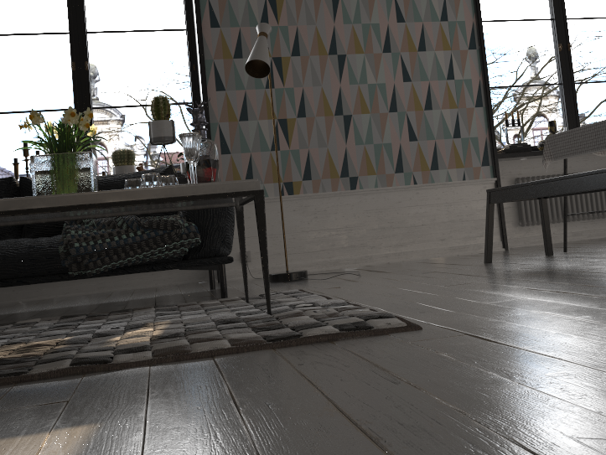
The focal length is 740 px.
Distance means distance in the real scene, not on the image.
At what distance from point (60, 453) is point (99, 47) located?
36.8 meters

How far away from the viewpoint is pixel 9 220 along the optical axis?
9.77 ft

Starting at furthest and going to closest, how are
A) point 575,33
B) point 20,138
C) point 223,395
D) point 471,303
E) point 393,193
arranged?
1. point 575,33
2. point 20,138
3. point 393,193
4. point 471,303
5. point 223,395

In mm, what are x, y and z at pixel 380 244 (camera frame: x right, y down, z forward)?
(613, 130, 5821)

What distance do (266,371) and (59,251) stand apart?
2365 millimetres

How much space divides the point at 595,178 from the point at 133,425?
273cm

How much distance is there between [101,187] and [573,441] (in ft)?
12.3

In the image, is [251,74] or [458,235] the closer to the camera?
[251,74]

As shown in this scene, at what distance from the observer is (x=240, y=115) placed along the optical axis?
5645mm

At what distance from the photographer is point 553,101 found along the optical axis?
131ft

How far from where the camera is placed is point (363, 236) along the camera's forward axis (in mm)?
5796

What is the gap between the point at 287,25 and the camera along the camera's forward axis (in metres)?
5.73

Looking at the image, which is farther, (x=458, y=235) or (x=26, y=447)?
(x=458, y=235)

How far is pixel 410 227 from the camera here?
587 centimetres

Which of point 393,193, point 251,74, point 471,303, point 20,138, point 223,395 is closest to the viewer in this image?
point 223,395

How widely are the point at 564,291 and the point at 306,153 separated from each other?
10.9ft

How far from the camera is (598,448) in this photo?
35.7 inches

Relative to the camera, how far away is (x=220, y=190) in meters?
2.66

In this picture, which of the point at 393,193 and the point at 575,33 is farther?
the point at 575,33

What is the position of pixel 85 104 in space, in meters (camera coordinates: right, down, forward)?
(-1.64, -0.93, 5.63)

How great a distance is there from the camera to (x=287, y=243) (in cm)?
569

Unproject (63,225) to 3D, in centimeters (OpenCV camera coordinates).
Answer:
(-136, -1, 429)

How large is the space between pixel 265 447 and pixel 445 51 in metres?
5.34
